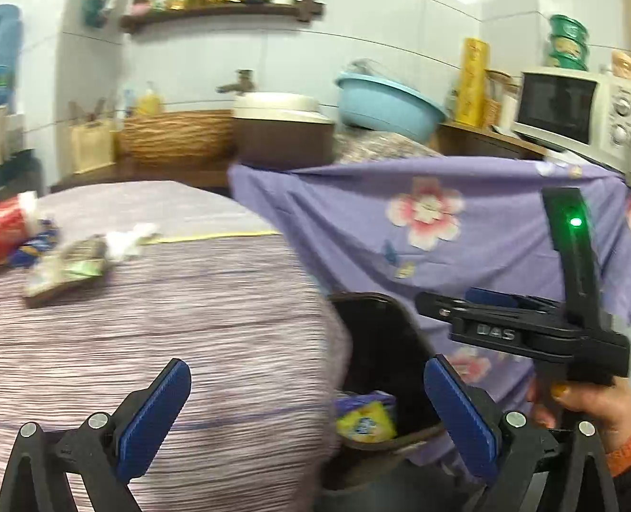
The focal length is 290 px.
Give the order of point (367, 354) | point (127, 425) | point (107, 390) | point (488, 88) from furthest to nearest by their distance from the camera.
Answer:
point (488, 88) > point (367, 354) > point (107, 390) > point (127, 425)

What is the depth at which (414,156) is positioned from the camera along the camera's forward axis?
2.159 ft

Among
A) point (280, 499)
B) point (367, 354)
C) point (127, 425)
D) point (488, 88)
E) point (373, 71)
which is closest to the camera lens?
point (127, 425)

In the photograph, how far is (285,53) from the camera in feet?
2.900

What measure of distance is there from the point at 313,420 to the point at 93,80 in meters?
1.158

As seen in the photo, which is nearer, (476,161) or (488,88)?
(476,161)

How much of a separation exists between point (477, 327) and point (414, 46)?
119.3cm

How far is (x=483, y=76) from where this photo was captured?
0.775 metres

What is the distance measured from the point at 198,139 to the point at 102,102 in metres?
0.476

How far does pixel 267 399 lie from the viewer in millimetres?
165

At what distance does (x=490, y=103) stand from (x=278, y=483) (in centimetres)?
115.5

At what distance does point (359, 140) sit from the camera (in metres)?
0.732

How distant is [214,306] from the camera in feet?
0.773

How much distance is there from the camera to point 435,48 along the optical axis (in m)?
0.897

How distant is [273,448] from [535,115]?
3.219ft

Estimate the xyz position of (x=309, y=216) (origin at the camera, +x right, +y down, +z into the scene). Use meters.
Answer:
(-0.014, -0.087, 0.643)

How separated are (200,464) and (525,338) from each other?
0.192m

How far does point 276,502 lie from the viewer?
107mm

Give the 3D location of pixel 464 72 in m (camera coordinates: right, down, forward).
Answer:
(0.538, -0.672, 0.805)

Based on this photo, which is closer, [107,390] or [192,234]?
[107,390]

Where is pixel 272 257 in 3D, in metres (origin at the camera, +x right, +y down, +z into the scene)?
(-0.047, 0.002, 0.320)

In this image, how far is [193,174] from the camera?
617mm
